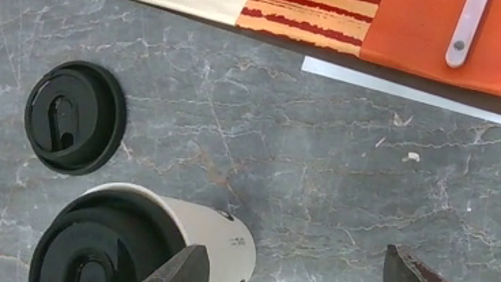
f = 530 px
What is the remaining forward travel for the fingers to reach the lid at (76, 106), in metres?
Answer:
approx. 0.223 metres
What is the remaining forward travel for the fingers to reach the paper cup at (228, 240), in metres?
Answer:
approx. 0.100 metres
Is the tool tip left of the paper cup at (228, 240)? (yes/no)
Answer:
no
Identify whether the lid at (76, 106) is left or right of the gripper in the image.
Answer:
left
